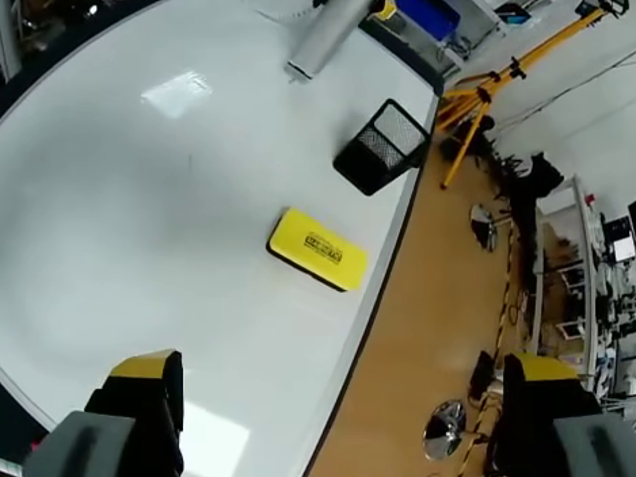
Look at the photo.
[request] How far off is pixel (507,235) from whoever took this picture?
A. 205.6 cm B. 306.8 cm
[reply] A. 205.6 cm
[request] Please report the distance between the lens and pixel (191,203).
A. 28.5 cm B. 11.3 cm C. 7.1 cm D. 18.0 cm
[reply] A. 28.5 cm
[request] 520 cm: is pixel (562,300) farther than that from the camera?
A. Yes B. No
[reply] B. No
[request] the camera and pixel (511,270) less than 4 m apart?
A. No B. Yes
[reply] B. Yes
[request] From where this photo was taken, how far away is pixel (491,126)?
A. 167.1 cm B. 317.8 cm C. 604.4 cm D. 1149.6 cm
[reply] A. 167.1 cm
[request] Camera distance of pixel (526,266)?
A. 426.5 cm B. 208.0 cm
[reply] B. 208.0 cm
